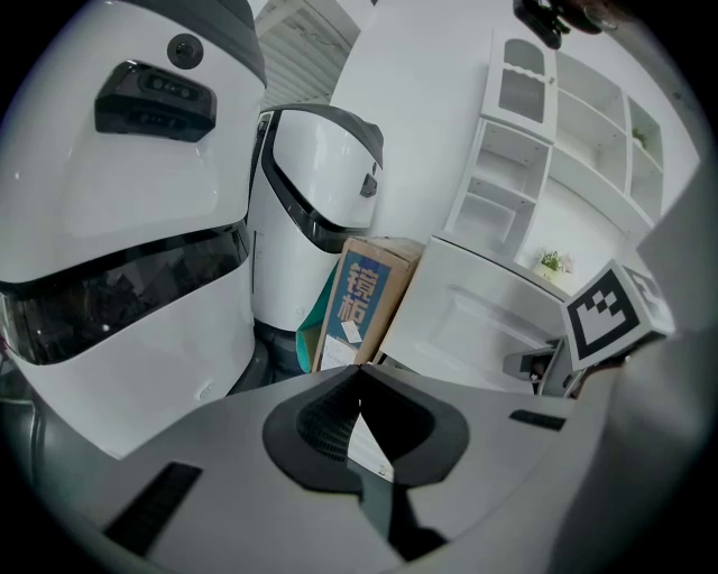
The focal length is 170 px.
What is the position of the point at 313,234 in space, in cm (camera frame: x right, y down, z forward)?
(-13.6, -15.9, 50.1)

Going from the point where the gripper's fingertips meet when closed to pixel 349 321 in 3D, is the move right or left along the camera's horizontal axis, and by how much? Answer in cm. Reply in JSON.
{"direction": "left", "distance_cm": 2.8}

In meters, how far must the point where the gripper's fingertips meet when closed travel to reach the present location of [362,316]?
0.284

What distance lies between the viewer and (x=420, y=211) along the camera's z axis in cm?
80.8

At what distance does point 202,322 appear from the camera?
244 millimetres

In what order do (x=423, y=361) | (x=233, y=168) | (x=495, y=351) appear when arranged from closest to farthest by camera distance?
(x=233, y=168), (x=495, y=351), (x=423, y=361)

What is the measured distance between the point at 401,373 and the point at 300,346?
21.06 inches

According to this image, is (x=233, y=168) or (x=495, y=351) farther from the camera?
(x=495, y=351)

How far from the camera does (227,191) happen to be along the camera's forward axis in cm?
22.9

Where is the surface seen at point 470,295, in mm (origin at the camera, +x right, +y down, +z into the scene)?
(207, 17, 277)

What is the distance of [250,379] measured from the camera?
1.480 ft

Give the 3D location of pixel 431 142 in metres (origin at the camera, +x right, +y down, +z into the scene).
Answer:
(0.378, -0.737, 0.676)

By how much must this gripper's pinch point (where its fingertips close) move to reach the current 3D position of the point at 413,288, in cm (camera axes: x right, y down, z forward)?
(10.3, -4.9, 22.0)

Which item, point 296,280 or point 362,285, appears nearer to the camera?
point 362,285

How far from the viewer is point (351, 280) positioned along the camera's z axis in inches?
14.97

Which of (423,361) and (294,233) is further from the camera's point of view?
(294,233)

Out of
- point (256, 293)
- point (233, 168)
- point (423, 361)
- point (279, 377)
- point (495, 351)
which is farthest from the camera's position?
point (279, 377)

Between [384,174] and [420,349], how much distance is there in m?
0.914

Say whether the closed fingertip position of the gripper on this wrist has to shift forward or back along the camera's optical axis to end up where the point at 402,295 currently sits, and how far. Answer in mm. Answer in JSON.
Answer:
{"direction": "forward", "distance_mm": 238}

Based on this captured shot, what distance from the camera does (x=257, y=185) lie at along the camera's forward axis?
45.2 centimetres

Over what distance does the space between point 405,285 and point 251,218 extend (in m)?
0.525

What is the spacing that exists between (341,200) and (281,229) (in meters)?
0.210

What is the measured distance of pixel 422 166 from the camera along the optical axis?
0.737 m

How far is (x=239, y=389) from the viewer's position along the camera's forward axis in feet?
1.316

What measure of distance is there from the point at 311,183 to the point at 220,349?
49.5 cm

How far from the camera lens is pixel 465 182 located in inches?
19.38

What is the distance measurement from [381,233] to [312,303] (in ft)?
1.908
